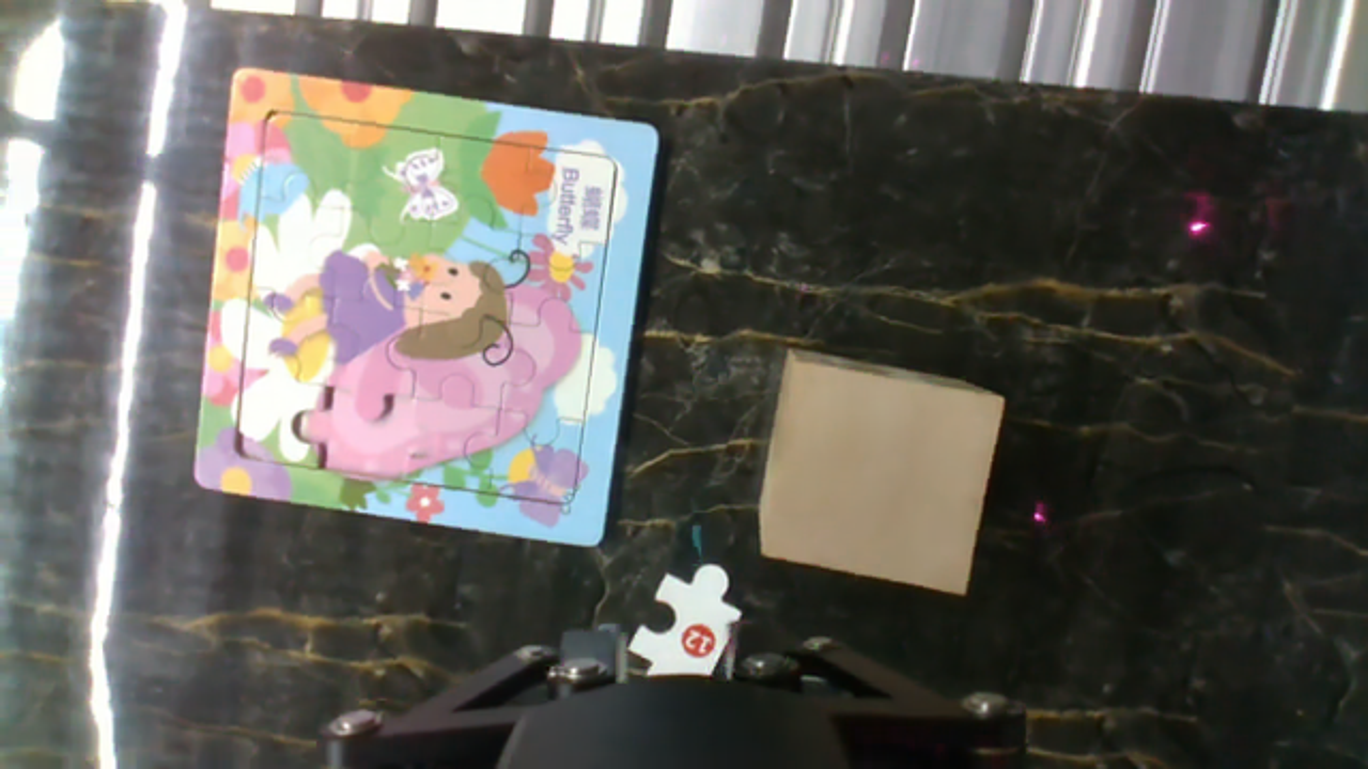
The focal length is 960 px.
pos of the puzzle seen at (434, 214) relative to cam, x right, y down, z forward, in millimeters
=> (-88, -55, 333)
